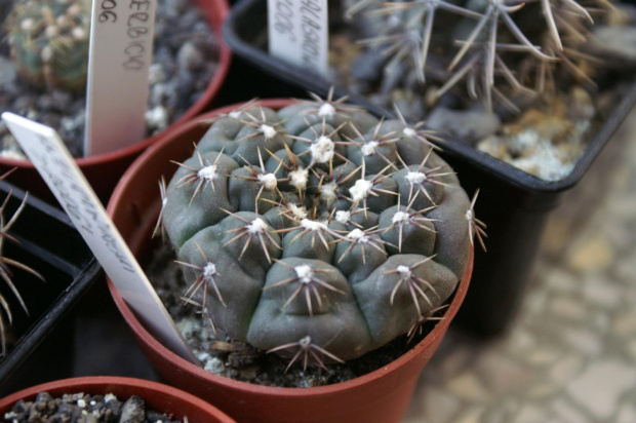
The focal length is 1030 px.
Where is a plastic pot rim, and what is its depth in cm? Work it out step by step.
Location: (248, 385)
Edges: (107, 209), (393, 370)
Apparent span = sqrt((393 - 107)^2 + (370 - 209)^2) = 328 px
True span ≈ 7.0 cm
Distance from the camera = focal length * true span / apparent span = 1030 * 7.0 / 328 = 22.0 cm
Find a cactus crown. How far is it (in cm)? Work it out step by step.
Location: (316, 229)
Edges: (162, 210), (470, 247)
Apparent span = sqrt((470 - 162)^2 + (247 - 210)^2) = 310 px
True span ≈ 6.4 cm
Distance from the camera = focal length * true span / apparent span = 1030 * 6.4 / 310 = 21.3 cm
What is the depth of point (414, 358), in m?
0.219
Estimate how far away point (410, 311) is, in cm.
20.8
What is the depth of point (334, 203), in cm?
22.3
